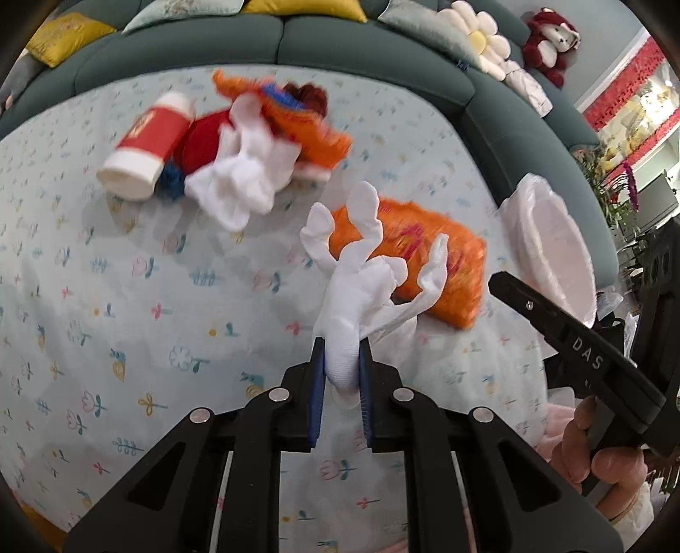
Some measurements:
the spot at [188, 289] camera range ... 156 millimetres
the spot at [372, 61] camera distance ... 583 millimetres
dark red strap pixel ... No dark red strap in view
